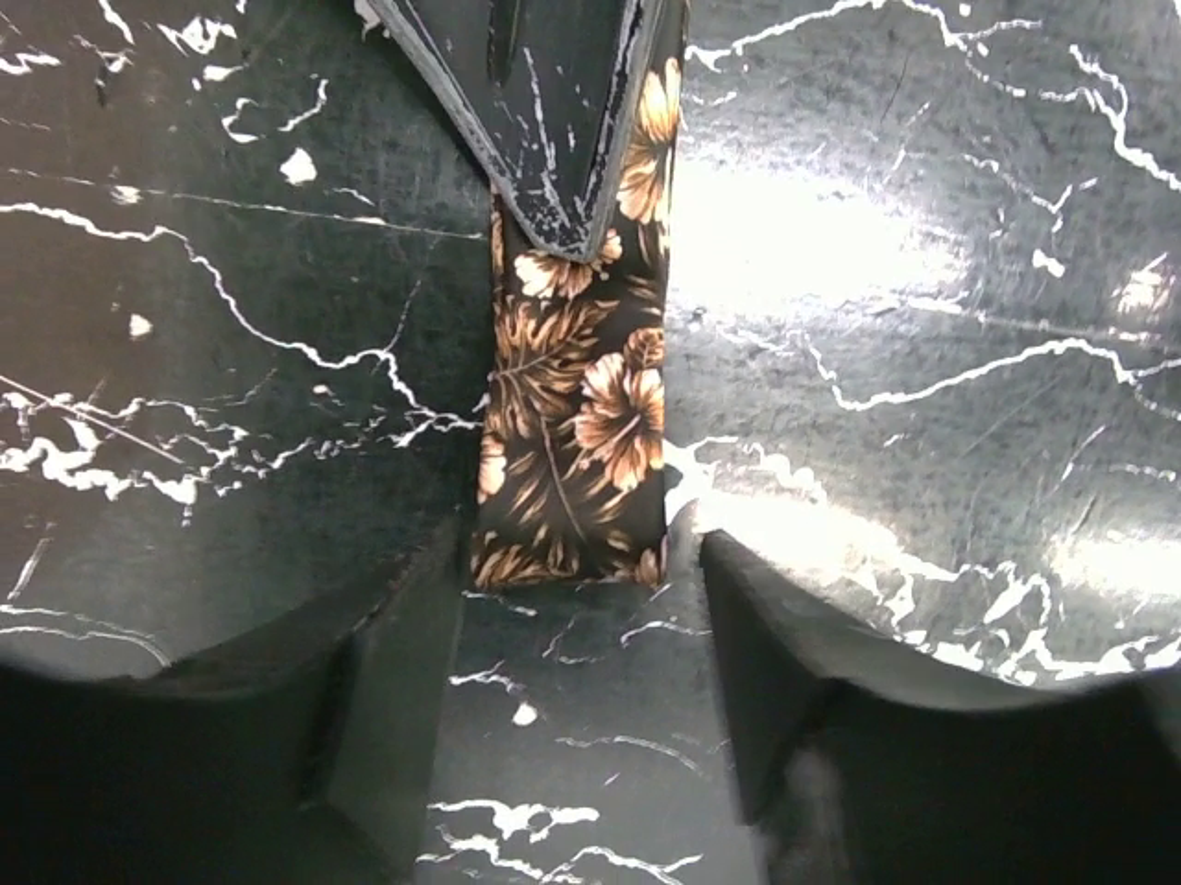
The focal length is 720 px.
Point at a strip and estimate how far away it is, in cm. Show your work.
Position in the image: (572, 447)
Edge pixels: (493, 290), (664, 297)
Span in pixels = √((664 − 493)² + (297 − 290)²) = 171 px
Actual span ≈ 3.5 cm
Depth = focal length × actual span ÷ span in pixels = 720 × 3.5 ÷ 171 = 14.7 cm
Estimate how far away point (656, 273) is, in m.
0.147
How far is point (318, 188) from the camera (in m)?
0.149
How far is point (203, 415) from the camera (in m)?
0.159
